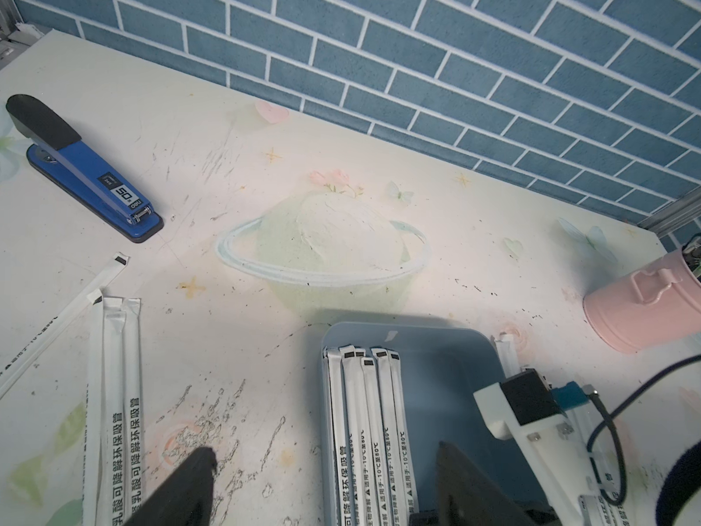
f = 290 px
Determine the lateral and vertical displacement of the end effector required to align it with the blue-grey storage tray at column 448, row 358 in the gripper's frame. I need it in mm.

right 137 / down 129

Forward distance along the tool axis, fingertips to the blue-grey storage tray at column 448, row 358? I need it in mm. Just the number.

190

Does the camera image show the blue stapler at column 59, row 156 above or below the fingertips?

above

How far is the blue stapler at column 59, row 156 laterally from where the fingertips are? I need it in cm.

left 23.9

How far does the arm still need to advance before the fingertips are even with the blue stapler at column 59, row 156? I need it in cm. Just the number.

22.4

